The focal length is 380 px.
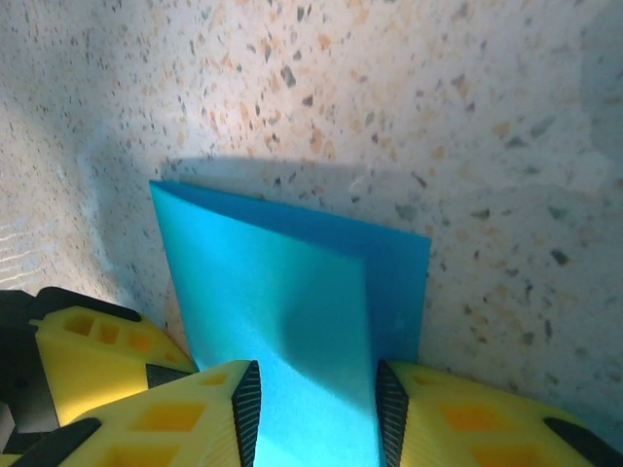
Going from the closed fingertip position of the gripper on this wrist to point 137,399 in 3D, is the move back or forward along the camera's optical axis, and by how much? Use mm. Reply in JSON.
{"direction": "back", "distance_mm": 23}

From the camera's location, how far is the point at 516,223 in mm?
64

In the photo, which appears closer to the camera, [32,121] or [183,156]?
[183,156]

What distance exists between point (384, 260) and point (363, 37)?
4.3 cm

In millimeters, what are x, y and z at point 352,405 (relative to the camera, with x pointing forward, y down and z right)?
(92, 41, 10)

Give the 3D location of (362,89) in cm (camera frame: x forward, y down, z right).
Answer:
(7.5, -2.9, 1.0)

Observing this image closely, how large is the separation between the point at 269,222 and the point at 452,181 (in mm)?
44

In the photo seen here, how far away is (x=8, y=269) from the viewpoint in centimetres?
35.9

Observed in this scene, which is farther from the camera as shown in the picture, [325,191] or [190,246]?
[190,246]

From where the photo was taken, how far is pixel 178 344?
0.165 meters

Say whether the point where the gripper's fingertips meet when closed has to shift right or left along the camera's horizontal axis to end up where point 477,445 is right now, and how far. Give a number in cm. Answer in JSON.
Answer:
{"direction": "right", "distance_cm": 2.3}

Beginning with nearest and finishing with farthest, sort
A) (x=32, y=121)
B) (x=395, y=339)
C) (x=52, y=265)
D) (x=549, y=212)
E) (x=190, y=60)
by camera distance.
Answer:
(x=549, y=212)
(x=395, y=339)
(x=190, y=60)
(x=32, y=121)
(x=52, y=265)

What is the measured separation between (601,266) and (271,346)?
0.080m

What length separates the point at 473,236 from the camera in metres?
0.070

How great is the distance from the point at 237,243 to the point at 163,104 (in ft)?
0.176

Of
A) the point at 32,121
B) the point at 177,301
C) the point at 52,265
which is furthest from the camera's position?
the point at 52,265

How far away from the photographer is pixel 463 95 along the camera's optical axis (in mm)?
64

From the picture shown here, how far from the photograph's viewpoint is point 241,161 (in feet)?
0.339

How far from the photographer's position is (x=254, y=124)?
9.6 cm

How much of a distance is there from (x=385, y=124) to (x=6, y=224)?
1.164 feet

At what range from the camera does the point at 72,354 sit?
0.456 ft

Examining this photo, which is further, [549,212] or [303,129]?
[303,129]

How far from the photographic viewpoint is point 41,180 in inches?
8.59

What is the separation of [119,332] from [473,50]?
155mm

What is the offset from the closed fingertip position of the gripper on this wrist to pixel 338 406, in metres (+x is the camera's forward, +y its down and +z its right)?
(0.003, 0.008, 0.005)

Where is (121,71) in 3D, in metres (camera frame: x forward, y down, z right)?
(0.129, -0.057, -0.065)

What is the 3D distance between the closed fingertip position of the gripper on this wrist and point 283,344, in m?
0.015
